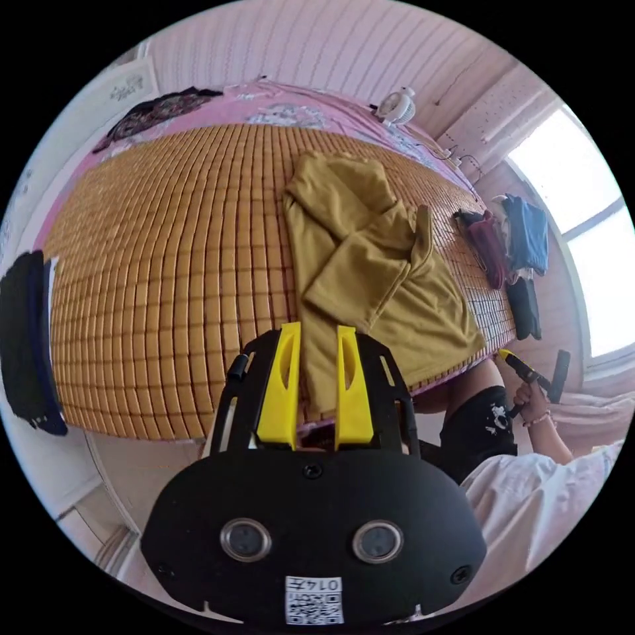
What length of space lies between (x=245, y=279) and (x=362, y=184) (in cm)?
35.9

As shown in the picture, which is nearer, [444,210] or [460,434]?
[460,434]

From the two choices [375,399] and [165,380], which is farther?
[165,380]

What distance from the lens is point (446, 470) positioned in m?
0.315

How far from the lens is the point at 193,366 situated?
0.222m

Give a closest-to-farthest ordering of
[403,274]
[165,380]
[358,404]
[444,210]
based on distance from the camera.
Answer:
1. [358,404]
2. [165,380]
3. [403,274]
4. [444,210]

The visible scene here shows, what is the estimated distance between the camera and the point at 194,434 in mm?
204

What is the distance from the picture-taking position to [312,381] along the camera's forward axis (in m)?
0.263

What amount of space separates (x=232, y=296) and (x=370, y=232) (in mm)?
291

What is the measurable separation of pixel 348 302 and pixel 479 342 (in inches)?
15.54

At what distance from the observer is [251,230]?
0.285m

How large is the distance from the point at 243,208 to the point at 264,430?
361 mm

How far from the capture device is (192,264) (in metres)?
0.247

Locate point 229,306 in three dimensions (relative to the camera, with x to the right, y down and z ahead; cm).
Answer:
(-13.4, -2.7, 25.3)

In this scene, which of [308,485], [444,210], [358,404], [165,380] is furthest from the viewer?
[444,210]

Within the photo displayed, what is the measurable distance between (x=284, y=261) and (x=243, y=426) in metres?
0.273

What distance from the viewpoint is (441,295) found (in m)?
0.380

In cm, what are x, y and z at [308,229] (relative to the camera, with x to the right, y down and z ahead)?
(-2.1, -17.6, 31.7)

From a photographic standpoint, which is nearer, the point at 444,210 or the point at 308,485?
the point at 308,485

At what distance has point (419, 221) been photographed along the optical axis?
31.9 centimetres

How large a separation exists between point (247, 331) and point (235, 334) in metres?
0.018

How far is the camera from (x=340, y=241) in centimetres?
32.2

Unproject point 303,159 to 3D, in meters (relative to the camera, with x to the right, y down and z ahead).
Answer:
(-0.041, -0.418, 0.355)
